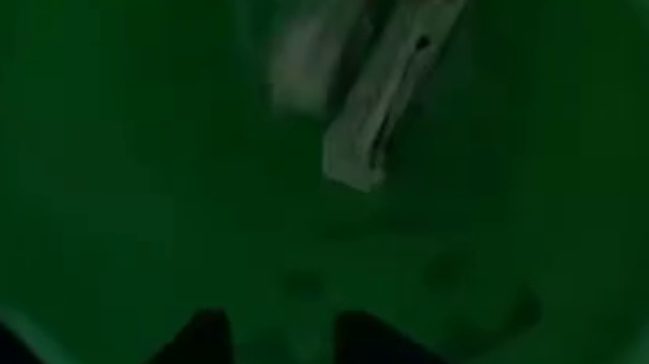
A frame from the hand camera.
viewer distance to the green bucket @ <142, 135> = 22.9 centimeters
farther item, the surface at <263, 179> vs the surface at <188, 270> = the surface at <263, 179>
point-to-point distance the surface at <307, 246>–the green bucket @ <142, 135> = 6.7 centimeters
deeper of the surface at <318, 89> and the surface at <19, 128> = the surface at <318, 89>
the surface at <307, 246> distance from viewpoint = 25.5 centimeters
the surface at <188, 270> to the surface at <318, 89> straight line = 8.2 centimeters
